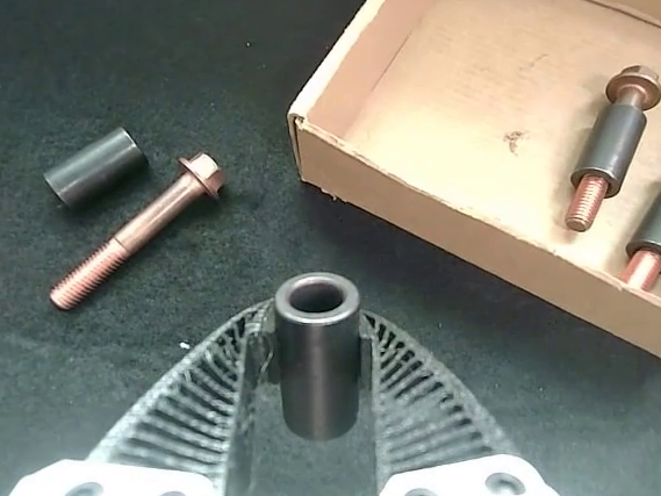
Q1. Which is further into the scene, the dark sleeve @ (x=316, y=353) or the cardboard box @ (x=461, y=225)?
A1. The cardboard box

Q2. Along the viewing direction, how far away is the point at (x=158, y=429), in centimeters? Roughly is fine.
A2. 9cm

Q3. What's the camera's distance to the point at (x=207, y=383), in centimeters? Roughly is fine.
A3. 10cm

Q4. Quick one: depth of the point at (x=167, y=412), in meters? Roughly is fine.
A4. 0.09m

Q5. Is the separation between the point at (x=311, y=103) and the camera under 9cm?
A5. Nope

